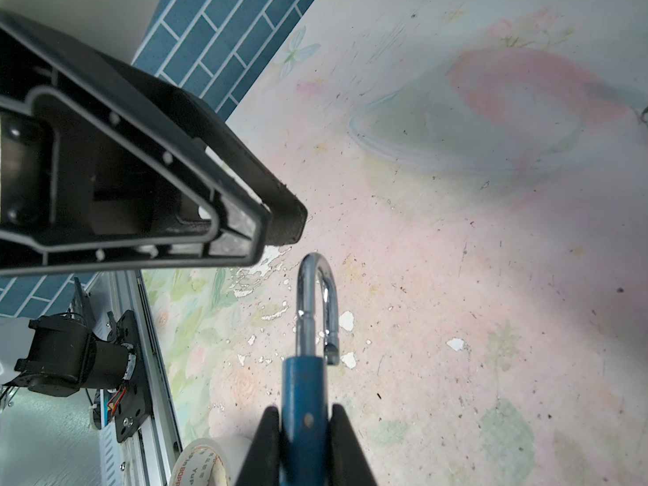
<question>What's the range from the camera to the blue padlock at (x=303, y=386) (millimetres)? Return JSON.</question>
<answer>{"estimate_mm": 78}</answer>
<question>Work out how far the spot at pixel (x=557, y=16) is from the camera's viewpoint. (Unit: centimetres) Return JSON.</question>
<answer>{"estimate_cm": 32}</answer>
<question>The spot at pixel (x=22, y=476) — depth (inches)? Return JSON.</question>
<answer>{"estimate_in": 20}</answer>
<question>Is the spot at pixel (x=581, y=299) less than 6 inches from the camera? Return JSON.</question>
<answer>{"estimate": false}</answer>
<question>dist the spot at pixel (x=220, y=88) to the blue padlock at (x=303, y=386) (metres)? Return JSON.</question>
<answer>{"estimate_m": 0.68}</answer>
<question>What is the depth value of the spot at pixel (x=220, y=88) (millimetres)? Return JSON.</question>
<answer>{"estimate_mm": 622}</answer>
